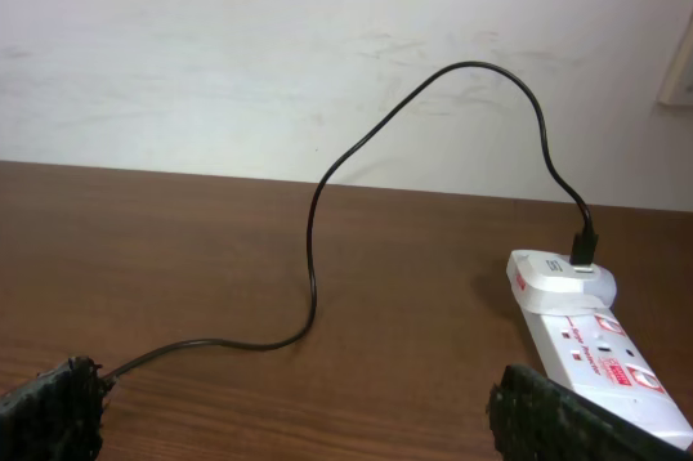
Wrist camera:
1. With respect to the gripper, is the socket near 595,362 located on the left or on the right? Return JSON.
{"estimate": "right"}
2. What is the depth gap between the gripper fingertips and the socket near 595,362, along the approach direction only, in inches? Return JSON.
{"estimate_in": 6.2}
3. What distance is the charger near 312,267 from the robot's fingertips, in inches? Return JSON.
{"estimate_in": 13.2}
